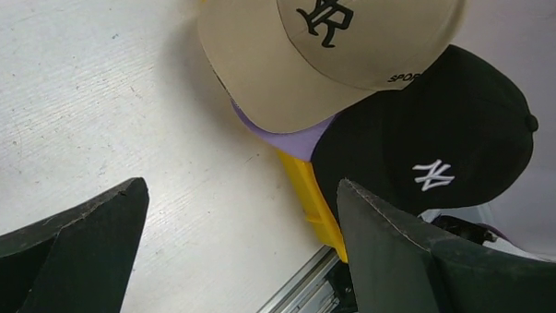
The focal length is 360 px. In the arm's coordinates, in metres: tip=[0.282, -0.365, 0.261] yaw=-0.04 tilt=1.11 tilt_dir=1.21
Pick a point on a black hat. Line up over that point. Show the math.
Black hat: pixel (446, 141)
Where the gripper would land: (115, 191)
Error right in the image ≈ 0.262 m
Error up in the image ≈ 0.049 m
Image right, in the arm's axes = (cos(yaw), sin(yaw)) = (cos(-0.04), sin(-0.04)) = (0.999, -0.040)
Image up, in the arm's axes = (-sin(yaw), cos(yaw)) = (0.040, 0.999)
Move = error right × image right + error up × image up = 0.262 × (0.999, -0.040) + 0.049 × (0.040, 0.999) = (0.264, 0.038) m
Goal = tip + move = (0.282, -0.365) + (0.264, 0.038) = (0.546, -0.327) m
Distance to move = √(0.264² + 0.038²) = 0.267 m
Lined up already (within 0.02 m)? 0.267 ≥ 0.02, so no
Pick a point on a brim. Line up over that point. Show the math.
Brim: pixel (280, 92)
Where the gripper would land: (115, 191)
Error right in the image ≈ 0.117 m
Error up in the image ≈ 0.091 m
Image right, in the arm's axes = (cos(yaw), sin(yaw)) = (cos(-0.04), sin(-0.04)) = (0.999, -0.040)
Image up, in the arm's axes = (-sin(yaw), cos(yaw)) = (0.040, 0.999)
Move = error right × image right + error up × image up = 0.117 × (0.999, -0.040) + 0.091 × (0.040, 0.999) = (0.121, 0.086) m
Goal = tip + move = (0.282, -0.365) + (0.121, 0.086) = (0.403, -0.279) m
Distance to move = √(0.121² + 0.086²) = 0.148 m
Lined up already (within 0.02 m)? 0.148 ≥ 0.02, so no
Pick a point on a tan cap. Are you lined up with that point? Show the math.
Tan cap: pixel (344, 7)
Where the gripper would land: (115, 191)
Error right in the image ≈ 0.126 m
Error up in the image ≈ 0.143 m
Image right, in the arm's axes = (cos(yaw), sin(yaw)) = (cos(-0.04), sin(-0.04)) = (0.999, -0.040)
Image up, in the arm's axes = (-sin(yaw), cos(yaw)) = (0.040, 0.999)
Move = error right × image right + error up × image up = 0.126 × (0.999, -0.040) + 0.143 × (0.040, 0.999) = (0.132, 0.138) m
Goal = tip + move = (0.282, -0.365) + (0.132, 0.138) = (0.414, -0.227) m
Distance to move = √(0.132² + 0.138²) = 0.191 m
Lined up (within 0.02 m)? 0.191 ≥ 0.02, so no
